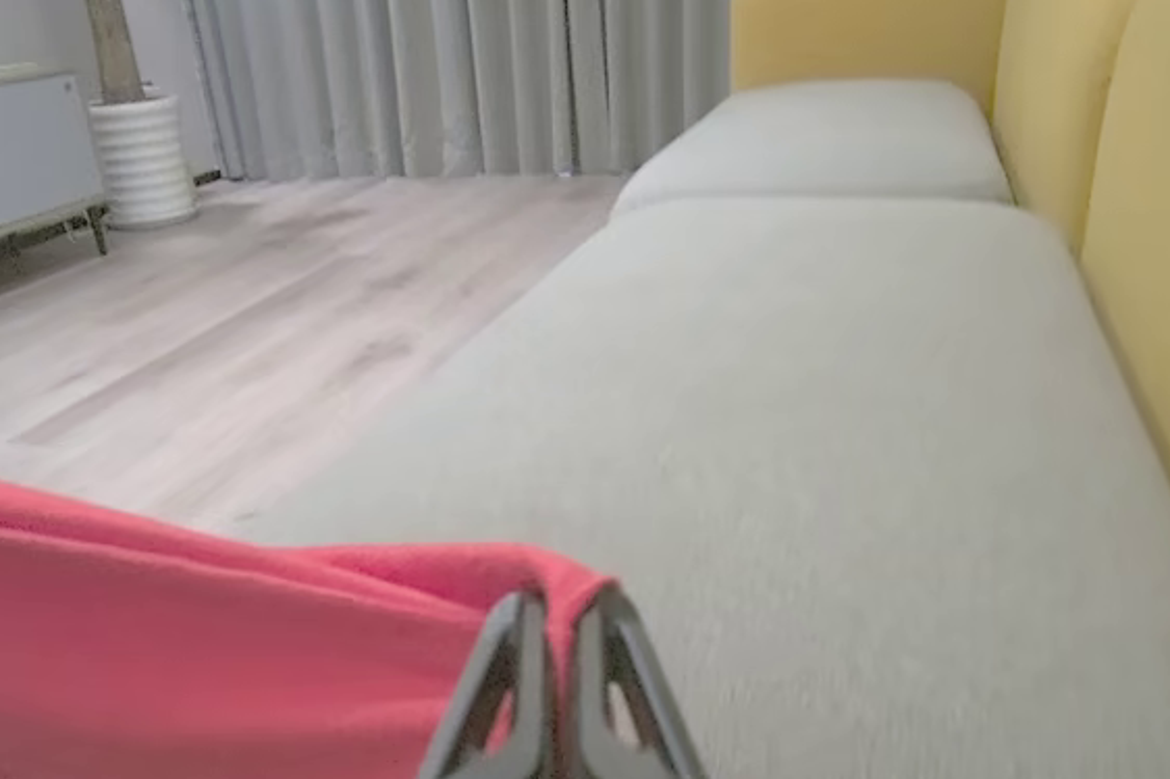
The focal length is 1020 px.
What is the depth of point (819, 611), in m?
0.47
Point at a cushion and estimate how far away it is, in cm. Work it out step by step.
Position in the image: (796, 160)
Edges: (666, 148), (992, 138)
Apparent size = sqrt((992 - 666)^2 + (148 - 138)^2) = 326 px
Actual size: about 51.1 cm
Depth = focal length * actual size / apparent size = 1020 * 51.1 / 326 = 159.9 cm
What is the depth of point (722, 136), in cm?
173.8
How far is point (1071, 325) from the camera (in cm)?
81.7
